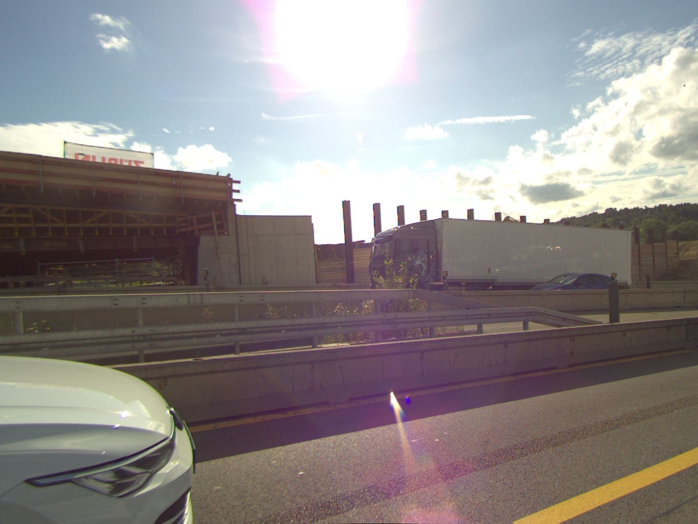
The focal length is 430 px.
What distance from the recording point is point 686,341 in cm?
824

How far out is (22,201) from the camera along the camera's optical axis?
2198 centimetres

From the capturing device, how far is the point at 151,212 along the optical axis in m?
25.3

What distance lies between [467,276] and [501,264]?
2190mm

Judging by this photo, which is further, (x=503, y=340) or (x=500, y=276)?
(x=500, y=276)

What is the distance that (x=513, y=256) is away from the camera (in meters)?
22.3

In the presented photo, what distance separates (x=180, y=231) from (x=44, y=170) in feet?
25.1

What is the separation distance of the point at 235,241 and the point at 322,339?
15960mm

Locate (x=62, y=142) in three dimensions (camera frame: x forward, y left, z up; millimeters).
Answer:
(19593, 12346, 4964)

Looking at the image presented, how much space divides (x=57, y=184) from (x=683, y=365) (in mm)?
22542

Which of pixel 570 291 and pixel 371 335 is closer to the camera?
pixel 371 335

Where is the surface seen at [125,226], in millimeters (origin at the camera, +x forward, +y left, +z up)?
(24644, 12237, 1881)

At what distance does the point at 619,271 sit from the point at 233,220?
22.9 meters

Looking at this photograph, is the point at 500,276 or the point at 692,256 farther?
the point at 692,256

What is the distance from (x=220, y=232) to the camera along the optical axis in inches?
926

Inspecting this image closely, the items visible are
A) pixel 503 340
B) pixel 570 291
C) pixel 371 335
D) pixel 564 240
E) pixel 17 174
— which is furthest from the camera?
pixel 564 240

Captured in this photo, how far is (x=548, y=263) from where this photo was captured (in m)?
23.1

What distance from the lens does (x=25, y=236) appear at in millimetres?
20741

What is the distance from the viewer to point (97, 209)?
79.1 ft

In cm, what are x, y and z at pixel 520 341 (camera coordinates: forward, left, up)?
(639, -262, -116)

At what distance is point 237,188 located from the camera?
2303 centimetres

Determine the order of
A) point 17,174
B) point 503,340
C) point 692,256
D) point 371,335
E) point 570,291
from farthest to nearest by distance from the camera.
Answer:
point 692,256
point 17,174
point 570,291
point 371,335
point 503,340

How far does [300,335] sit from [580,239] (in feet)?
72.1
